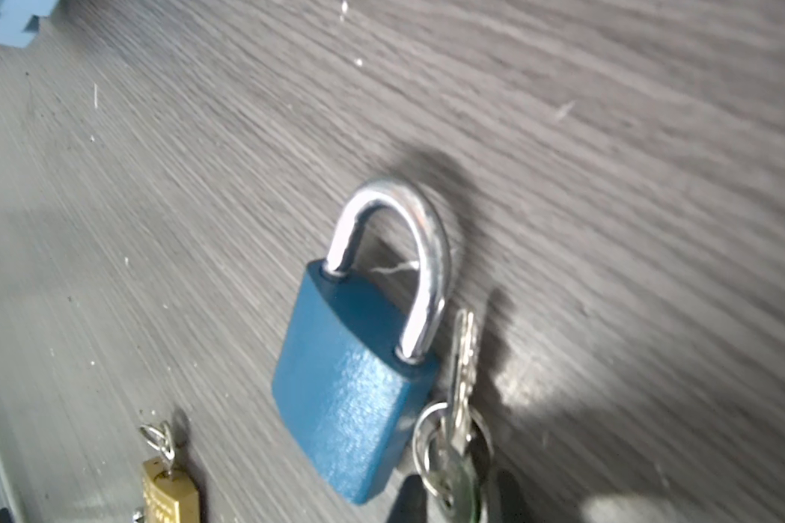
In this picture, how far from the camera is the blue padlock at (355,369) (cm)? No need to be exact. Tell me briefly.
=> Measured from the camera, the blue padlock at (355,369) is 10 centimeters away.
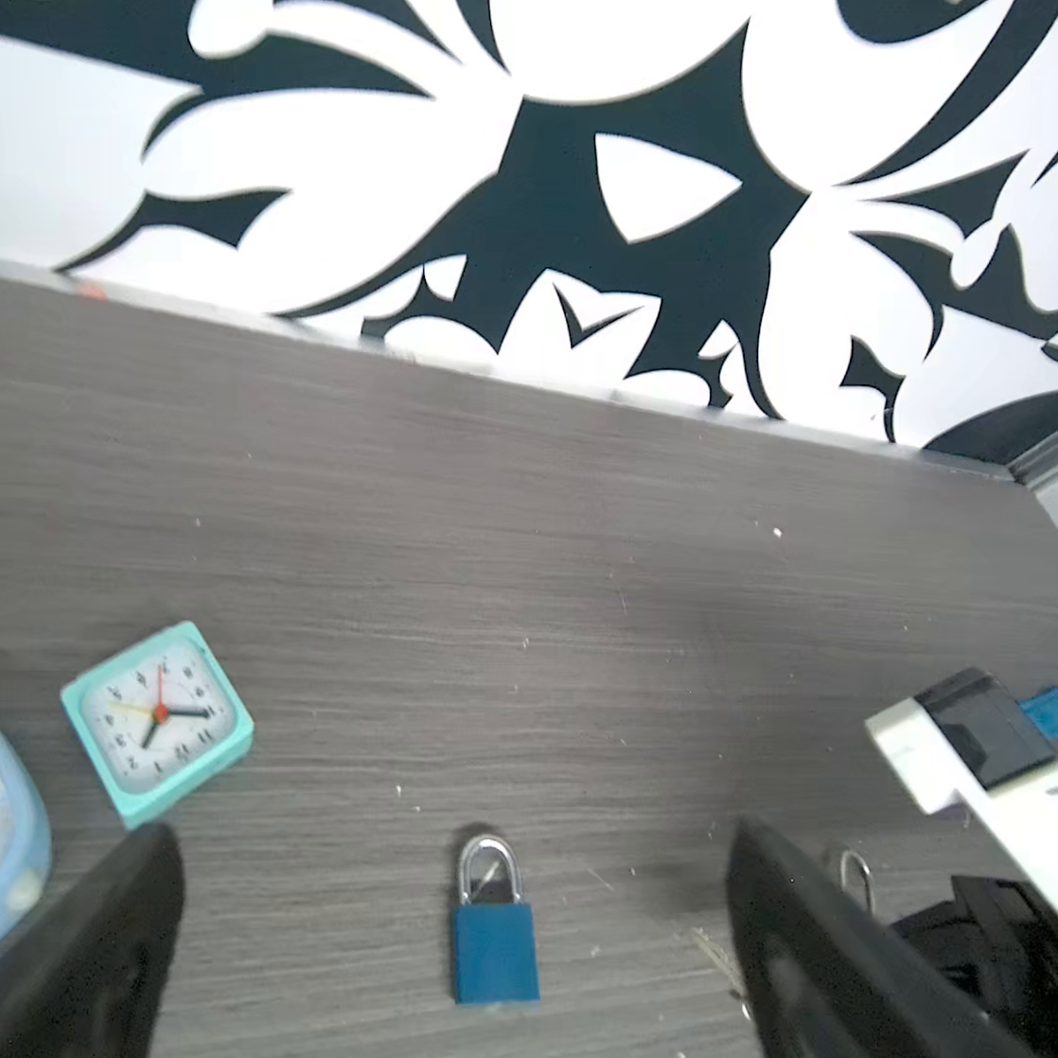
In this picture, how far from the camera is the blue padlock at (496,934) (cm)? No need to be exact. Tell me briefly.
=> Measured from the camera, the blue padlock at (496,934) is 28 centimeters away.
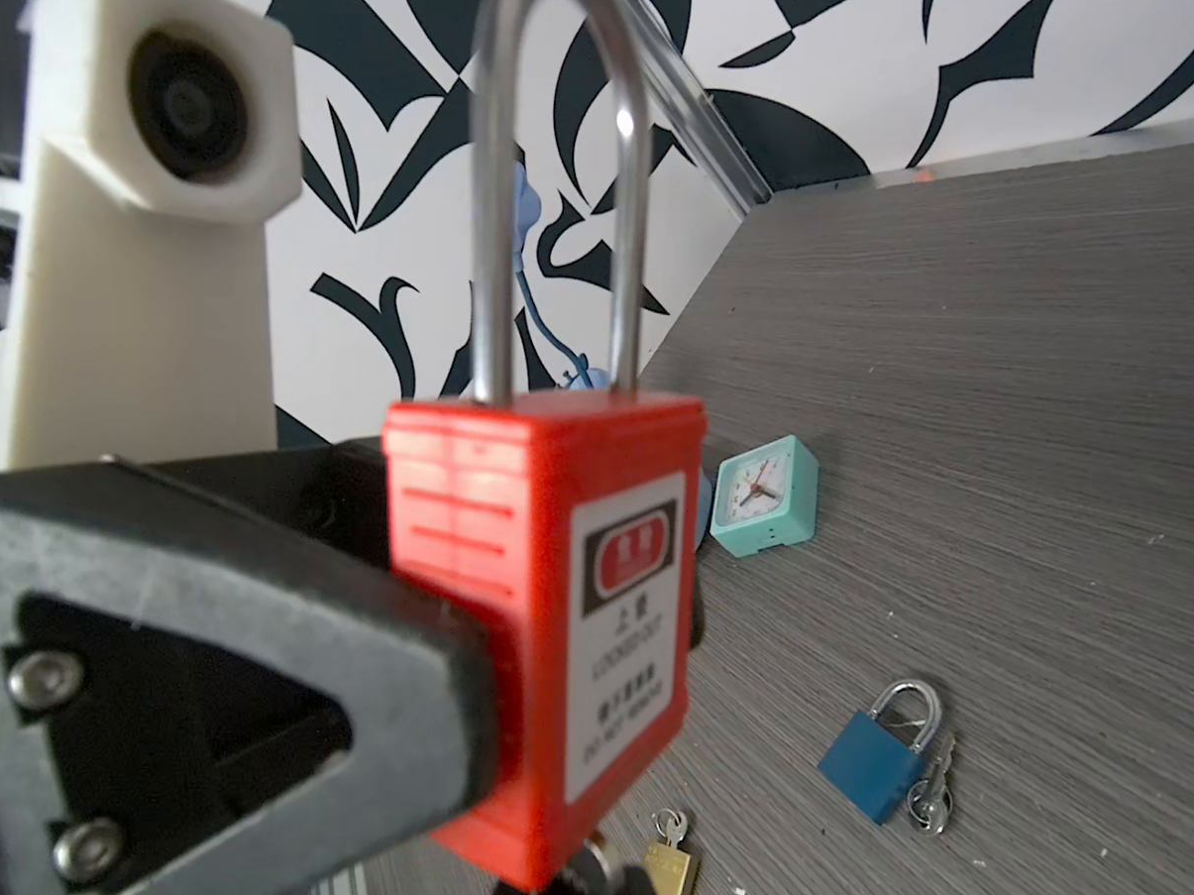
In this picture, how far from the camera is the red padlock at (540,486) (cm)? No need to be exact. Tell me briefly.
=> Measured from the camera, the red padlock at (540,486) is 6 centimeters away.
